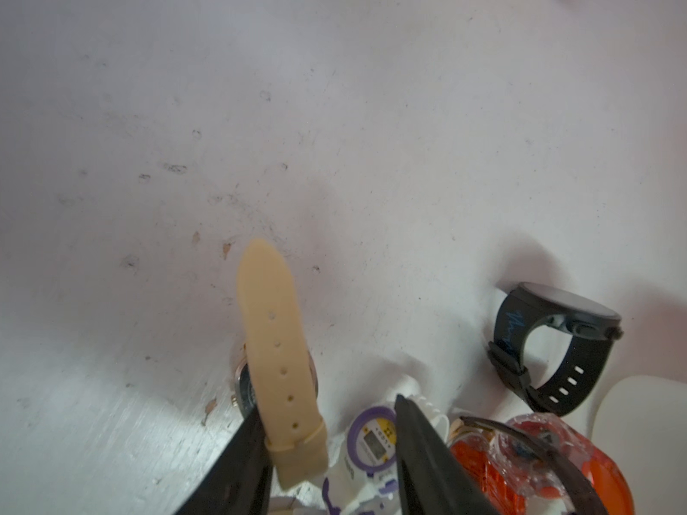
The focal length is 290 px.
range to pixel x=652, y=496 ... 169 mm.
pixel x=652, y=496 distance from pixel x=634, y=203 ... 174 mm.
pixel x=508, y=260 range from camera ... 174 mm.
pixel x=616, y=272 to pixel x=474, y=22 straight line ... 185 mm.
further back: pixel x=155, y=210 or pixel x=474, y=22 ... Pixel x=474, y=22.
